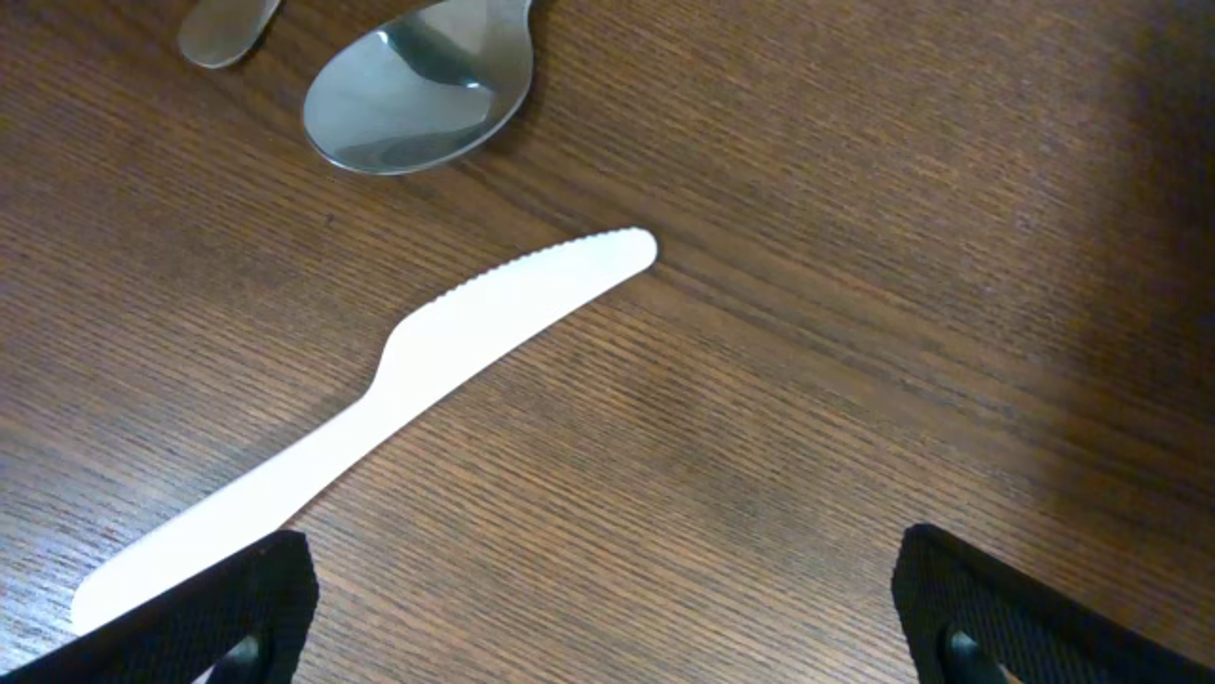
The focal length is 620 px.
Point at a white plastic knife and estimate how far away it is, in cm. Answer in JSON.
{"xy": [483, 320], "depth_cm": 16.0}
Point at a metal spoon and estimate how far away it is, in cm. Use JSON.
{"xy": [420, 92], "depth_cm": 16.1}
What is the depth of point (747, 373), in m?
0.161
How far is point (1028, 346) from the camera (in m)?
0.161
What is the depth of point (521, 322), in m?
0.160
